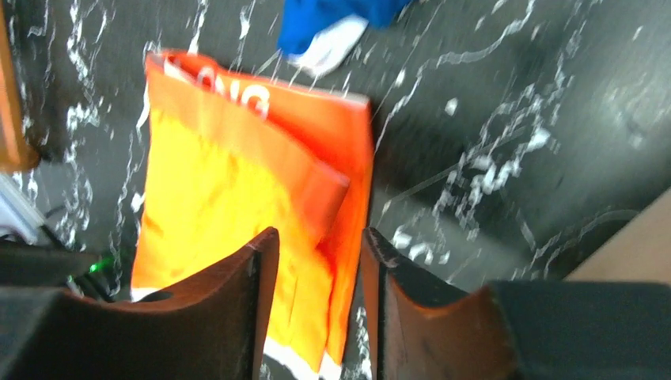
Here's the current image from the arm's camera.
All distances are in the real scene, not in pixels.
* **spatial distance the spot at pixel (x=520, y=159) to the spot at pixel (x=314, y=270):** 12.9 cm
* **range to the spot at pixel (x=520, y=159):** 14.3 cm
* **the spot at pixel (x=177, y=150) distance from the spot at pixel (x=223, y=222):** 5.9 cm
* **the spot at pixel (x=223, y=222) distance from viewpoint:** 23.5 cm
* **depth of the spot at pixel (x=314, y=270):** 21.1 cm
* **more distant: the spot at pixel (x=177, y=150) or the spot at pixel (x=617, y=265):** the spot at pixel (x=177, y=150)
